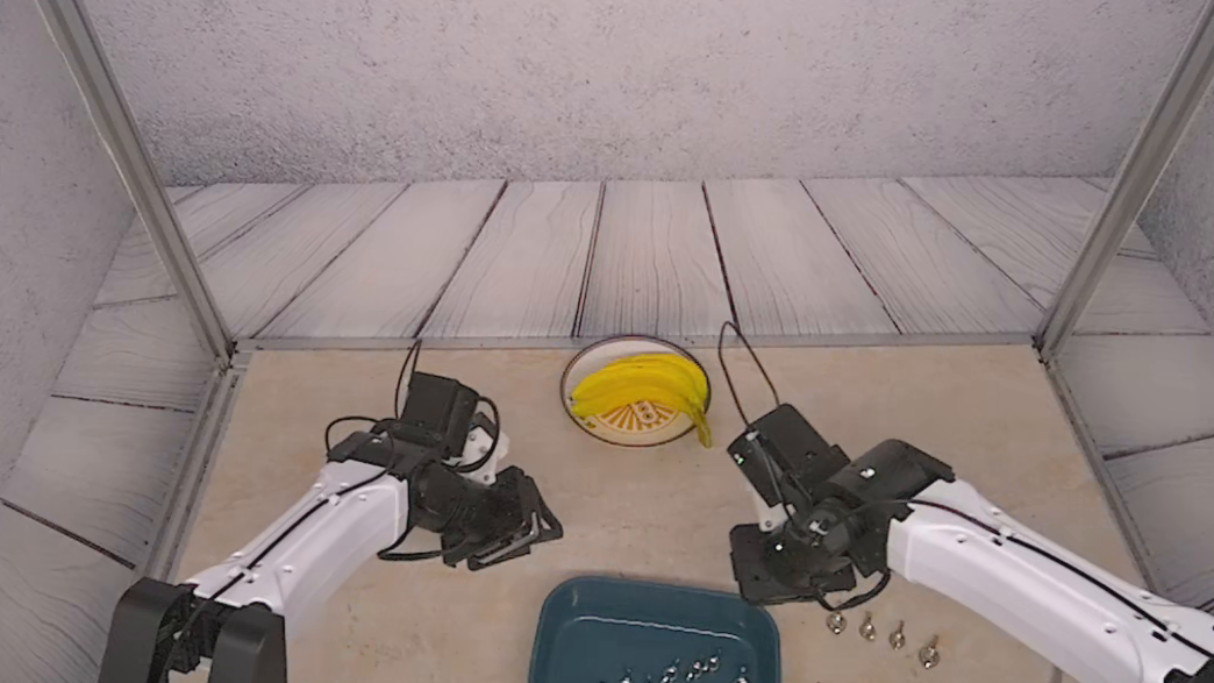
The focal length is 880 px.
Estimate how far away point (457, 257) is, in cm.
116.8
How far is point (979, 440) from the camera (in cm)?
112.8
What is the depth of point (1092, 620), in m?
0.484
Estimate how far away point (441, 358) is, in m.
1.230
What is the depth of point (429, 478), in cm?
67.8
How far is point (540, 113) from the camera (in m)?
1.015
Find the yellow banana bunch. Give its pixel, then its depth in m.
(672, 381), 1.118 m
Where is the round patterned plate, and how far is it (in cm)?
(628, 425), 113.4 cm
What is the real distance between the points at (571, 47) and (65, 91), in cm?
53.8
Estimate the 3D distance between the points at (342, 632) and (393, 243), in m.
0.496
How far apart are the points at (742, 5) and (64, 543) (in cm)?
90.4
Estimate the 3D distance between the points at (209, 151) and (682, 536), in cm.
72.3
